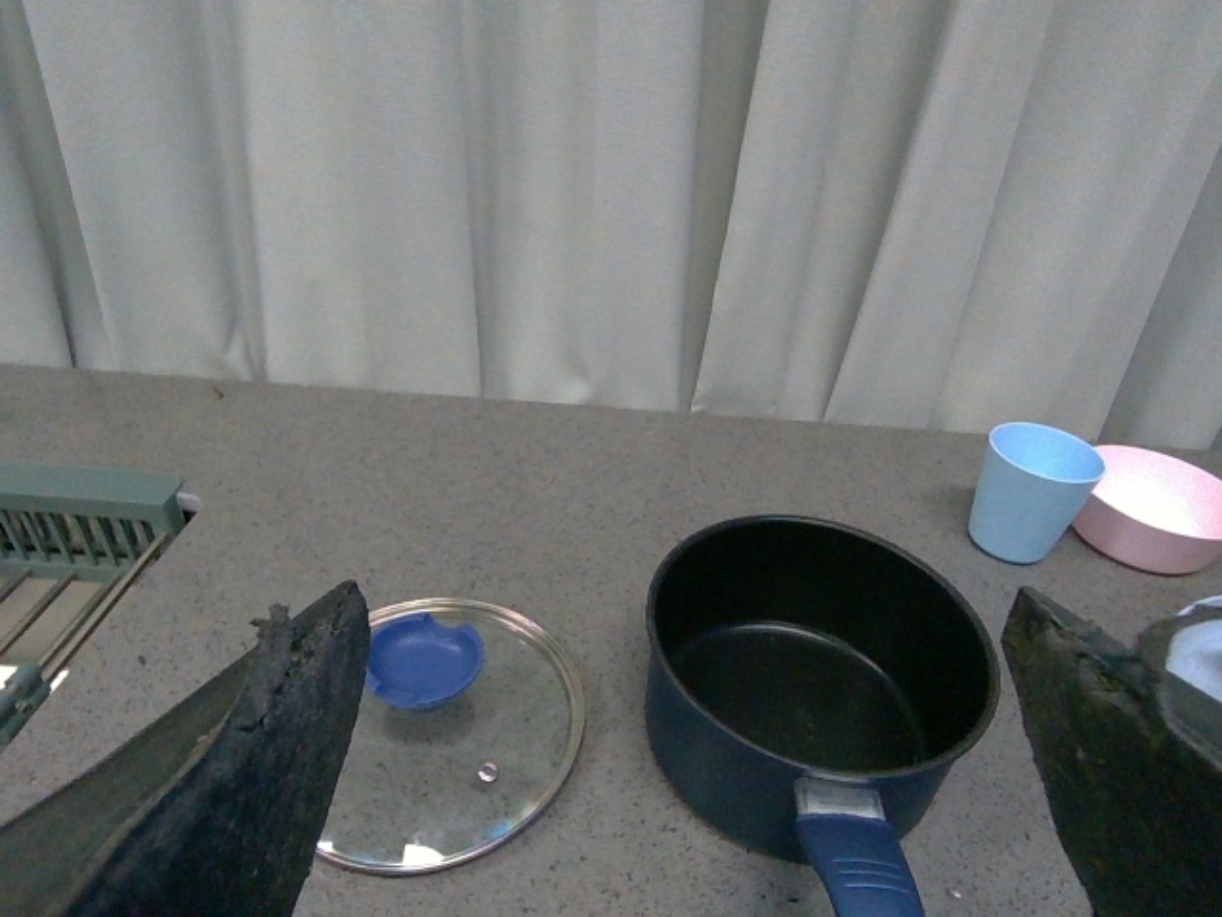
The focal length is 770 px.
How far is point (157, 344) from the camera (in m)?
0.698
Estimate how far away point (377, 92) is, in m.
0.567
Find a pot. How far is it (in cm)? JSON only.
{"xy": [821, 688], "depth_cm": 43.5}
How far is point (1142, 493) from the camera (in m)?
0.621
